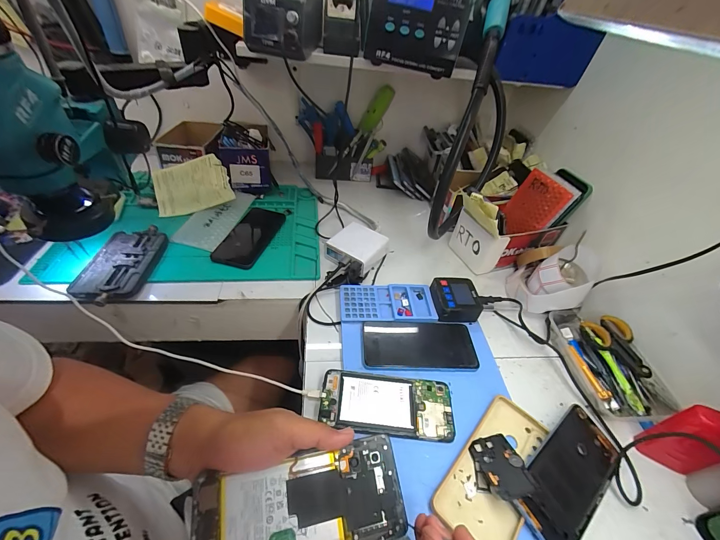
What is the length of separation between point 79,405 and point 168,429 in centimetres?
10.7

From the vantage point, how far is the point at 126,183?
0.524 meters

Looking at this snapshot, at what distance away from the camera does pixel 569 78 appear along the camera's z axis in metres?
0.587

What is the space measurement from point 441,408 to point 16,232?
751mm

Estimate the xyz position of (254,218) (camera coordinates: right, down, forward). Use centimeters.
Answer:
(-32.2, -15.5, 95.0)

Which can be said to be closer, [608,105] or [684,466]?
[684,466]

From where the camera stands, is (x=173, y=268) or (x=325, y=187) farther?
(x=325, y=187)

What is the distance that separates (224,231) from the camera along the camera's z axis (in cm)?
58.8

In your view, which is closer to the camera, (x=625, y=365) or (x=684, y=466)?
(x=684, y=466)

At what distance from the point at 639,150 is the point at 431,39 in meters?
0.538

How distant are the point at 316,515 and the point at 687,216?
0.930m

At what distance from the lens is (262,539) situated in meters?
0.239

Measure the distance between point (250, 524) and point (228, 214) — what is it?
0.521 m

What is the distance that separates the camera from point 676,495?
36.3 cm

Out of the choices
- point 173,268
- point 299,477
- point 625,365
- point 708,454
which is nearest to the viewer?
point 299,477

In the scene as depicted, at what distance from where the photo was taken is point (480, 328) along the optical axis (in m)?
0.497

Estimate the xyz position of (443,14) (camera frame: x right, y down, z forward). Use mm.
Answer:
(126, -385, 470)

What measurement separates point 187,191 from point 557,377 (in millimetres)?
735

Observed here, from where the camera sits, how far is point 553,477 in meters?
0.340

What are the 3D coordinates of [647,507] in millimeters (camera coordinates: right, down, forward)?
(322, 266, 350)

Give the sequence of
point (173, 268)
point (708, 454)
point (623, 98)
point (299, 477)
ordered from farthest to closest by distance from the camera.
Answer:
point (623, 98) → point (173, 268) → point (708, 454) → point (299, 477)

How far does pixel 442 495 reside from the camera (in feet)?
1.078

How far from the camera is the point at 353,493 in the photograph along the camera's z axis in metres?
0.265
